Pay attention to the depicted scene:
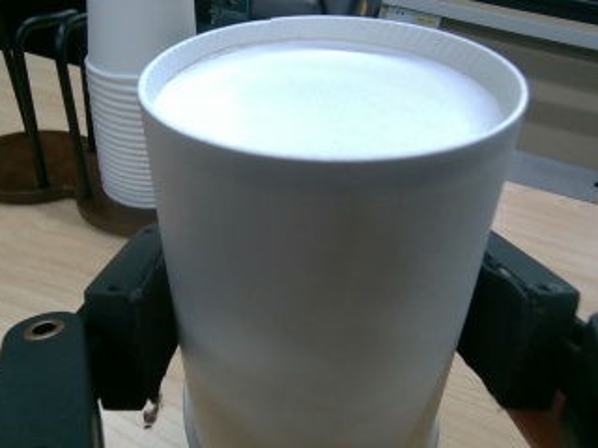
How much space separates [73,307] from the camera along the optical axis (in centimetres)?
23.3

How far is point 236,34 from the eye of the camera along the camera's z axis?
0.245 ft

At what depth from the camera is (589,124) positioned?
136.2 centimetres

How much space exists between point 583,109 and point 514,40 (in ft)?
1.054

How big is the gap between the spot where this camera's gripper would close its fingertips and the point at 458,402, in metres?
0.174

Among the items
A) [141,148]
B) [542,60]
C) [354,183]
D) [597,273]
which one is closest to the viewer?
[354,183]

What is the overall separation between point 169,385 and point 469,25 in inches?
56.36

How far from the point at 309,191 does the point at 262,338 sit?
2.3 centimetres

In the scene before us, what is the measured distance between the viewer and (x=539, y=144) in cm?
144.0

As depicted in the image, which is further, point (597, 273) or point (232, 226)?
point (597, 273)

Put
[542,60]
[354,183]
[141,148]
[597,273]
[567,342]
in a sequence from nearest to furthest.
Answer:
[354,183]
[567,342]
[141,148]
[597,273]
[542,60]

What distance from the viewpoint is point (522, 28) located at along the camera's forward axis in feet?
4.108

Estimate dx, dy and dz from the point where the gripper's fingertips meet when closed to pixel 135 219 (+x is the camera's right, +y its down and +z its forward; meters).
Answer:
(-0.122, -0.010, 0.176)

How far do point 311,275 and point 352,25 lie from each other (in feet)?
0.163

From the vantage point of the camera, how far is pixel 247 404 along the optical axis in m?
0.061

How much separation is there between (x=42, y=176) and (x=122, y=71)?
0.381 feet

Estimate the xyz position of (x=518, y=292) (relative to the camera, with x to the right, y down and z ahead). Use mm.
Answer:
(38, 12, 73)

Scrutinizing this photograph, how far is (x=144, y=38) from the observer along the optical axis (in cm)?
23.3

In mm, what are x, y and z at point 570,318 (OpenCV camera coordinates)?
(45, 16, 70)

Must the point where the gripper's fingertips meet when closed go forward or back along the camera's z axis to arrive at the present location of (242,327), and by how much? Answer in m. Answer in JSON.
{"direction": "back", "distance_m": 0.059}

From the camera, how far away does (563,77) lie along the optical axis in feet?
4.287

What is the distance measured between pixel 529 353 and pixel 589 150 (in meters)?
1.649

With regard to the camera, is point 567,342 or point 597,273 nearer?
point 567,342

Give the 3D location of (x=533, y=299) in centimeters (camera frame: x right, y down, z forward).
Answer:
(3.9, 1.3, 7.0)

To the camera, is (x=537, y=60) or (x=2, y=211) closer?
(x=2, y=211)

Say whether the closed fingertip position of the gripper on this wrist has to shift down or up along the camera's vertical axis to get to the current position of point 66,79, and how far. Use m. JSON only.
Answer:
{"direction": "up", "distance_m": 0.097}

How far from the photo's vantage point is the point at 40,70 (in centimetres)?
51.3
